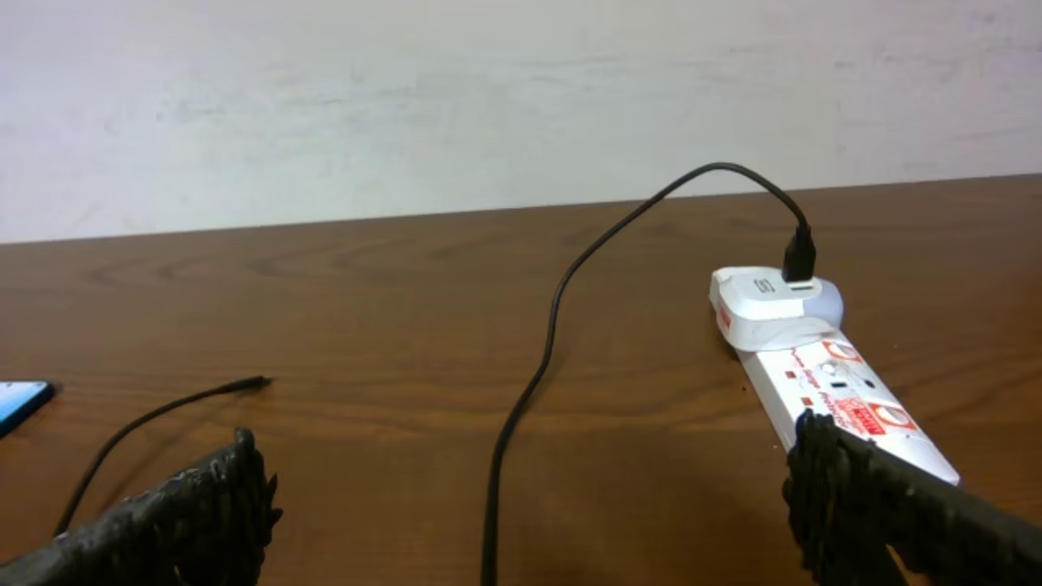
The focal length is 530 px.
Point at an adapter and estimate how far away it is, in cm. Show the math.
Position in the image: (774, 301)
Edge pixels: (776, 269), (776, 349)
Apparent size = 349 − 269 = 80 px
True size ≈ 5.1 cm
Depth = focal length × true size / apparent size = 530 × 5.1 / 80 = 33.8 cm
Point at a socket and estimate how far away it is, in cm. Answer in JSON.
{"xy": [831, 383], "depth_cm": 29.7}
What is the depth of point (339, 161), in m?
0.60
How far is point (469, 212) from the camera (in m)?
0.62
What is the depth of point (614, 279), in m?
0.47
